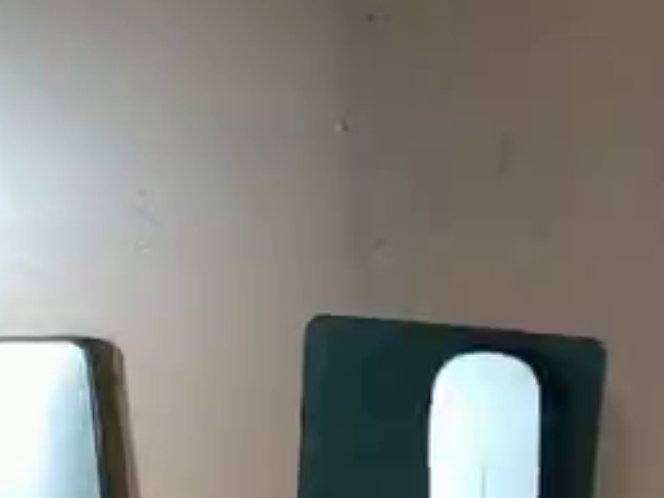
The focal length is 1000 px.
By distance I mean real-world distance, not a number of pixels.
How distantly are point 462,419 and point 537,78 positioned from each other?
0.601 feet

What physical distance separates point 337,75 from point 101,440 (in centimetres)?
24.6

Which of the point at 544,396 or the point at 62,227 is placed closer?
the point at 544,396

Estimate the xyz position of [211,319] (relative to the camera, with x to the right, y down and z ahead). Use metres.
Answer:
(-0.063, 0.038, 0.563)

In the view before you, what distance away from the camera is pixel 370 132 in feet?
1.71

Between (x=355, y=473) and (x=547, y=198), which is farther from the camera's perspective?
(x=355, y=473)

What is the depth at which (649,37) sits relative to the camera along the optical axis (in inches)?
18.88

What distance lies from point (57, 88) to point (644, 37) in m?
0.31

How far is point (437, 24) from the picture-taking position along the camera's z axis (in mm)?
501

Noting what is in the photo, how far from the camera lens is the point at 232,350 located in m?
0.56

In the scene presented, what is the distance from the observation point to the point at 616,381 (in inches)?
20.59

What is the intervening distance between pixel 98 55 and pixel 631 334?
12.53 inches

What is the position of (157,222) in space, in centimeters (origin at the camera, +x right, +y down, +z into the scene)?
(-9.1, -1.5, 55.7)

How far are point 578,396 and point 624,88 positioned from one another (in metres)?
0.17

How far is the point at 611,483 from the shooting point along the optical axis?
1.759ft

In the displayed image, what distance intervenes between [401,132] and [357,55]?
0.05m

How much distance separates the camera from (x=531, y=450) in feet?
1.72

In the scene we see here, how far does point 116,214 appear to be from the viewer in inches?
22.08

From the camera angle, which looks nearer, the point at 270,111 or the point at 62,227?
the point at 270,111

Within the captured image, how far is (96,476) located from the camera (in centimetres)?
59.0

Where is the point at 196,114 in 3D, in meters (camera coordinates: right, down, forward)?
(-0.070, -0.072, 0.539)
